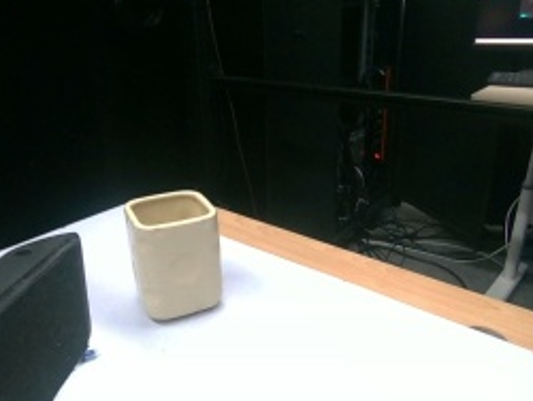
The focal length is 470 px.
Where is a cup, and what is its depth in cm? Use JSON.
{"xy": [173, 252], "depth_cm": 43.4}
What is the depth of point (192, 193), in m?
0.500
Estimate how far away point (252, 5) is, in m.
1.456
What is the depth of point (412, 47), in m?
2.063
